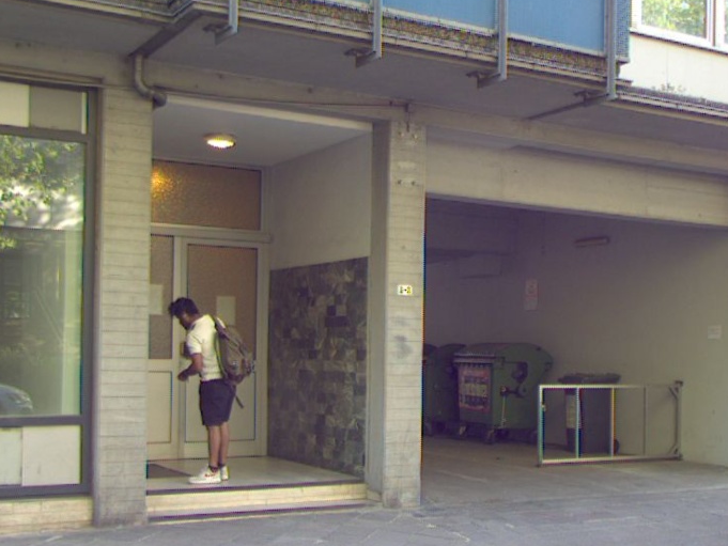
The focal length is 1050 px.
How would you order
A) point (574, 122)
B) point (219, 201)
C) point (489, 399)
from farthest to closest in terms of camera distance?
point (489, 399) → point (219, 201) → point (574, 122)

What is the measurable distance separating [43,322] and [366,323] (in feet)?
9.27

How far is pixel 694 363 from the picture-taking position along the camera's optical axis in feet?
43.4

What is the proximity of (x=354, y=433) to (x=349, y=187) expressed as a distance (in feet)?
7.32

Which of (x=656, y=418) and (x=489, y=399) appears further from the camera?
(x=489, y=399)

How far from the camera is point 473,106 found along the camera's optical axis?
32.9 feet

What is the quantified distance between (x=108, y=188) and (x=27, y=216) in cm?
182

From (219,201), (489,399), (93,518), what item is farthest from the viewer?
(489,399)

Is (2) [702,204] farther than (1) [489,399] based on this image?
No

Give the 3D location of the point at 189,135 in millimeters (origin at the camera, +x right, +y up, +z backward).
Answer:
(-1719, 1296, -10535)

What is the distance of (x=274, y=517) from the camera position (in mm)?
8446

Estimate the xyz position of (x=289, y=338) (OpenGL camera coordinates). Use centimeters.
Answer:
(-77, -65, -1083)

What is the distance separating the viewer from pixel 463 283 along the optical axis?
17.8 metres

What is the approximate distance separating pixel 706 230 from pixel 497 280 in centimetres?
439

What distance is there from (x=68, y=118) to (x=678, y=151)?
6442 mm

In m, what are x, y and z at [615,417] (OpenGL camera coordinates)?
(3.48, -1.92, -14.41)

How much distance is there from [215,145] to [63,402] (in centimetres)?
335

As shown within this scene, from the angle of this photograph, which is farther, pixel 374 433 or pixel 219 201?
pixel 219 201

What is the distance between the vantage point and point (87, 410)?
8.20m

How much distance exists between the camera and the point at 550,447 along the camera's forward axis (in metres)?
13.8

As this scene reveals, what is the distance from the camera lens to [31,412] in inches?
314

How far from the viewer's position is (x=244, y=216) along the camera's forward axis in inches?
464

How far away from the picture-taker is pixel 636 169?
11751 millimetres
